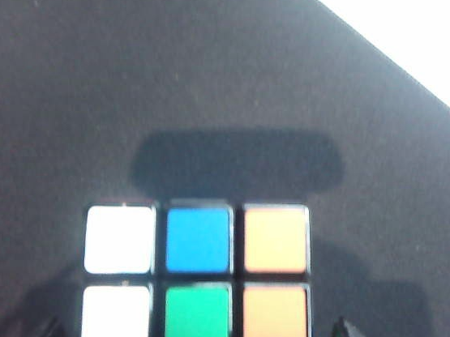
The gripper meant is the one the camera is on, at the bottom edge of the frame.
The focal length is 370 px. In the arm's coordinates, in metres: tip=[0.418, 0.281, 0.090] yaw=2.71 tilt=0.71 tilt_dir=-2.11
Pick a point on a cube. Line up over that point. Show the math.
Cube: at (198, 287)
Spot straight below the gripper: (200, 330)
Gap right in the image ~ -0.001 m
Gap up in the image ~ 0.012 m
Image right, in the arm's axes = (cos(yaw), sin(yaw)) = (cos(2.71), sin(2.71)) = (-0.908, 0.418)
Image up, in the arm's axes = (-sin(yaw), cos(yaw)) = (-0.418, -0.908)
Move = gap right * image right + gap up * image up = -0.001 * (-0.908, 0.418) + 0.012 * (-0.418, -0.908) = (-0.004, -0.011) m
New position = tip + move = (0.418, 0.281) + (-0.004, -0.011) = (0.414, 0.270) m
Length of the move = sqrt((-0.004)**2 + (-0.011)**2) = 0.012 m
Already lined up (within 0.02 m)? 0.012 < 0.02, so yes
